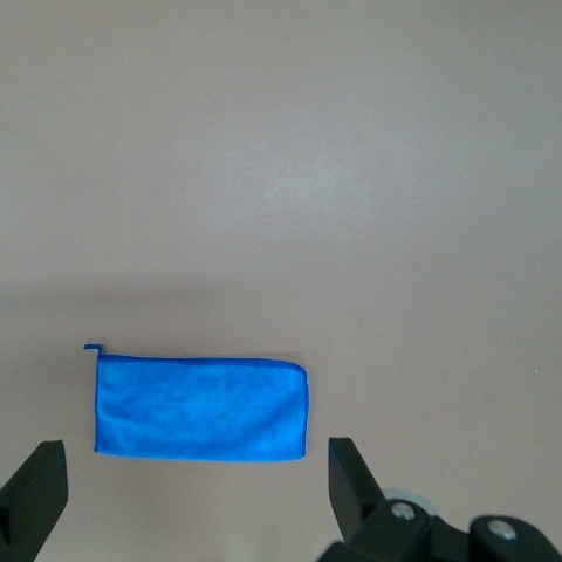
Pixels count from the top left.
**Question:** What would you say the width of the blue cloth is in cm?
**Answer:** 14.8

**Question:** length the blue cloth please
Report lengths in cm.
**Answer:** 30.0

